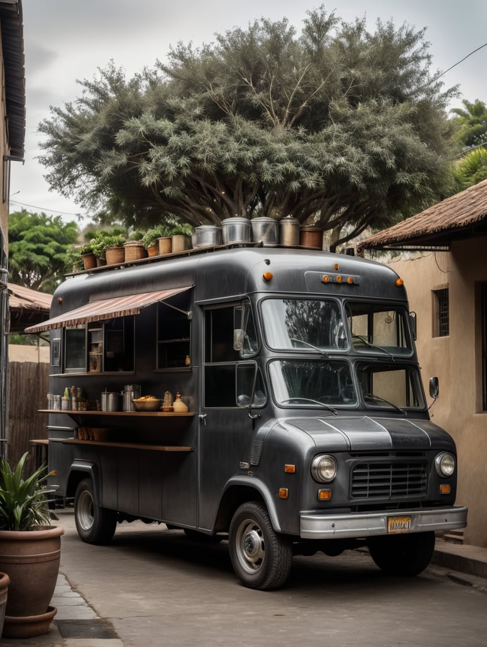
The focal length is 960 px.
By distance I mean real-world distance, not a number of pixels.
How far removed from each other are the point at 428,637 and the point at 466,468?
4.84 m

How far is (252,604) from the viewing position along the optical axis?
8242 millimetres

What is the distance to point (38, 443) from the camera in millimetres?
16953

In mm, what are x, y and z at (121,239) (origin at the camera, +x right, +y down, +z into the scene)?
(-3143, -2174, 24656)

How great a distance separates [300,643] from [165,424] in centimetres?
405

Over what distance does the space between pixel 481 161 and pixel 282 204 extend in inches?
217

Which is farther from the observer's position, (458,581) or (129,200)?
(129,200)

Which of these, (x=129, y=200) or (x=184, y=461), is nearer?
(x=184, y=461)

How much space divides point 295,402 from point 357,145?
59.9 feet

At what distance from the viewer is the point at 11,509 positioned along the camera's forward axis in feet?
23.3

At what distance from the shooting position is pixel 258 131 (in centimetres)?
2598

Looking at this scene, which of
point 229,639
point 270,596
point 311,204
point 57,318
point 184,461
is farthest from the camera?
point 311,204

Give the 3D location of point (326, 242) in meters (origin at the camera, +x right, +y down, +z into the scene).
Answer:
(2.88, -2.82, 33.25)

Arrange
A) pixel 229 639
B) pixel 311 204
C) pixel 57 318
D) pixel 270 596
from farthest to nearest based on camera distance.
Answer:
1. pixel 311 204
2. pixel 57 318
3. pixel 270 596
4. pixel 229 639

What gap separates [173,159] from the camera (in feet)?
84.0

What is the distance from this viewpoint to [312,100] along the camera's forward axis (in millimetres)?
26766

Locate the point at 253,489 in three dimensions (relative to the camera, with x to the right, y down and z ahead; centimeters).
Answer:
(10, 160, 921)

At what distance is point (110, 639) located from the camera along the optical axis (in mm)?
6980

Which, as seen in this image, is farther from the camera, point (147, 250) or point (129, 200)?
point (129, 200)

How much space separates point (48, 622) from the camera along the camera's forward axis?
7.01m

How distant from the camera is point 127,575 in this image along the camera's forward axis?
9.93 m

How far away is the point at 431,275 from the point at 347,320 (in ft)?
12.9

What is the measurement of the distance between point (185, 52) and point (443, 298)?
56.6 ft
